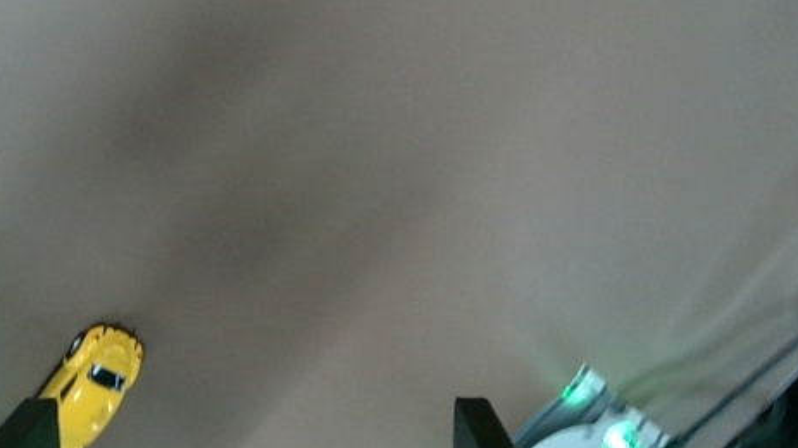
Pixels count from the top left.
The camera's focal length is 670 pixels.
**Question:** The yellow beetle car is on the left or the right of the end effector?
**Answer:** Left.

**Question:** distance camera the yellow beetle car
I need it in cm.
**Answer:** 43.1 cm.

